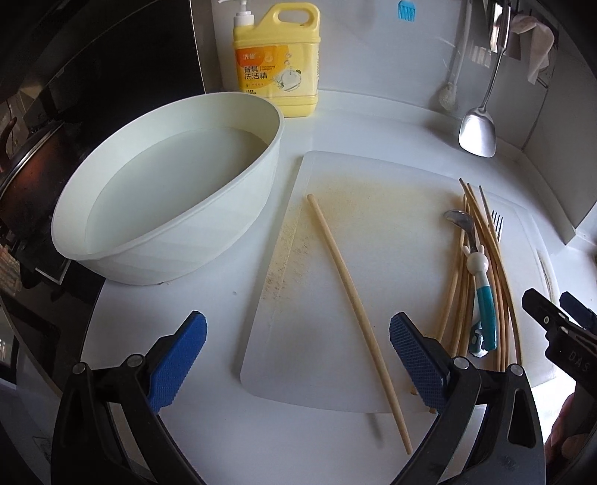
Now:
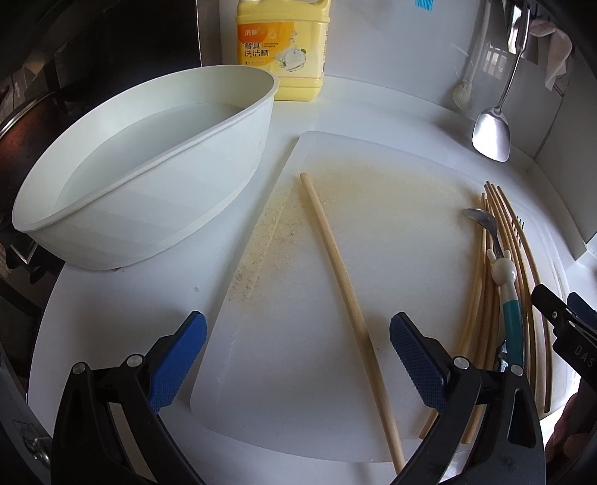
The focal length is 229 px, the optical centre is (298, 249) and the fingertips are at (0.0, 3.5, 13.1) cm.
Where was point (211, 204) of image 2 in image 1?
[239, 228]
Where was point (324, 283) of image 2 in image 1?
[332, 283]
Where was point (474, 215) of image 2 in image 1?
[453, 217]
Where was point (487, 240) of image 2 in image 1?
[465, 237]
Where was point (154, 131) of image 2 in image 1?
[170, 158]
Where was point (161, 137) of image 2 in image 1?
[179, 164]
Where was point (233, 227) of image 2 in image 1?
[258, 242]
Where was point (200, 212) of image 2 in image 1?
[232, 235]
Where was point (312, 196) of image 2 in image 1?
[318, 214]
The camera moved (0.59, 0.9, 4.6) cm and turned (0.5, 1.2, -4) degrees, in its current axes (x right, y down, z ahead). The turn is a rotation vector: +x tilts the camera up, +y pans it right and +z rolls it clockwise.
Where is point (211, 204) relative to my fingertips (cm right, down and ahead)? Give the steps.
Same point in image 1: (239, 228)
Lens distortion: too large to triangulate
Depth by eye ~ 13.9 cm
Right of the camera ~ -5.7 cm
Down from the camera ~ -2.9 cm
From the fingertips = (right, down, depth) - fingertips = (-5.7, -2.9, 13.9) - (0.0, 3.5, 13.1) = (-5.7, -6.4, 0.8) cm
If I closed now, would that point be between the fingertips? no
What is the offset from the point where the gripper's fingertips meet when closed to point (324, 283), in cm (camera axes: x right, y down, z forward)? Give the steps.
Same point in image 1: (332, 283)
Lens distortion: small
Without the rotation = (332, 283) rotated by (-0.5, -1.2, 4) degrees = (325, 287)
Disparity in y = 287 - 283 = 4 px, too small to triangulate
Depth by eye ~ 12.7 cm
Right of the camera = (x - centre x) * depth / focal length = (324 - 298) * 12.7 / 229 = 1.4 cm
Down from the camera = (y - centre y) * depth / focal length = (283 - 249) * 12.7 / 229 = 1.9 cm
From the fingertips = (right, down, depth) - fingertips = (1.4, 1.9, 12.7) - (0.0, 3.5, 13.1) = (1.4, -1.6, -0.4) cm
If I closed now, would that point be between the fingertips? maybe
